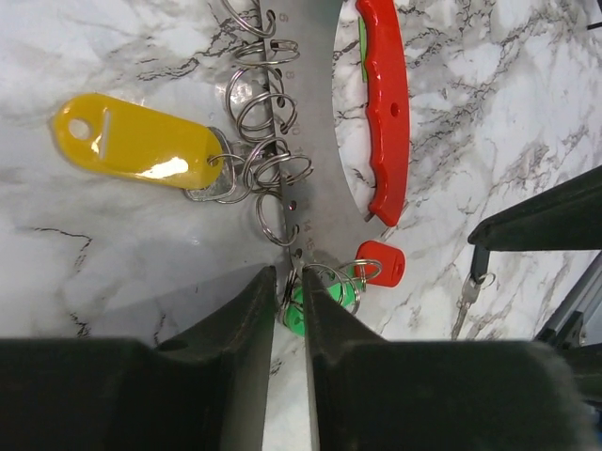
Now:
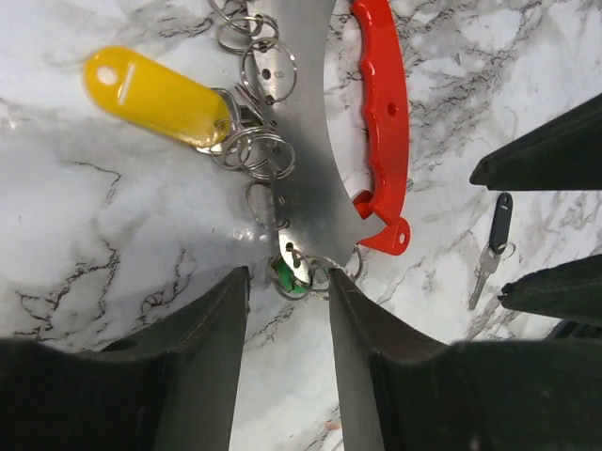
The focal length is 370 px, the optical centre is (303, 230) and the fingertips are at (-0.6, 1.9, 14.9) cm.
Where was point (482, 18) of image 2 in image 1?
[466, 52]
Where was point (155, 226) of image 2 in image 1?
[133, 292]
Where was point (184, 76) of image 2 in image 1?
[170, 115]
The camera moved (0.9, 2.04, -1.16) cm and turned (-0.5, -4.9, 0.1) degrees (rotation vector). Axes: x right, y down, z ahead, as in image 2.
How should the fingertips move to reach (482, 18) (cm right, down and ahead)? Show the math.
In image 1: (466, 52)
Lens distortion: small
Without the rotation = (466, 52) rotated by (0.5, 4.9, -0.1) degrees = (506, 40)
Parallax in x = 506 - 482 = 24 px
Pixels from centre = 506 - 303 = 203 px
Depth = (focal length × move right - pixels from centre × move ahead) / parallax = (370 × 0.9 - 203 × (-1.16)) / 24 = (333 - (-235.48)) / 24 = 568.48 / 24 = 23.7 cm
Right of the camera ≈ 11.6 cm
Down from the camera ≈ -13.8 cm
Offset = (right, down, depth) - fingertips = (11.6, -13.8, 23.7) - (-0.6, 1.9, 14.9) = (12.2, -15.7, 8.8) cm
If I closed now, would that point be between the fingertips? no
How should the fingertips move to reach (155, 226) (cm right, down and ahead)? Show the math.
In image 1: (133, 292)
Lens distortion: small
Without the rotation = (133, 292) rotated by (0.5, 4.9, -0.1) degrees = (170, 287)
Parallax in y = 287 - 226 = 61 px
Pixels from centre = 287 - 230 = 57 px
Depth = (focal length × move down - pixels from centre × move ahead) / parallax = (370 × 2.04 - 57 × (-1.16)) / 61 = (754.8 - (-66.12)) / 61 = 820.92 / 61 = 13.5 cm
Right of the camera = (x - centre x) × depth / focal length = (155 - 303) × 13.5 / 370 = -5.4 cm
Down from the camera = (y - centre y) × depth / focal length = (226 - 230) × 13.5 / 370 = -0.1 cm
Offset = (right, down, depth) - fingertips = (-5.4, -0.1, 13.5) - (-0.6, 1.9, 14.9) = (-4.8, -2.0, -1.4) cm
If I closed now, would that point be between the fingertips? no
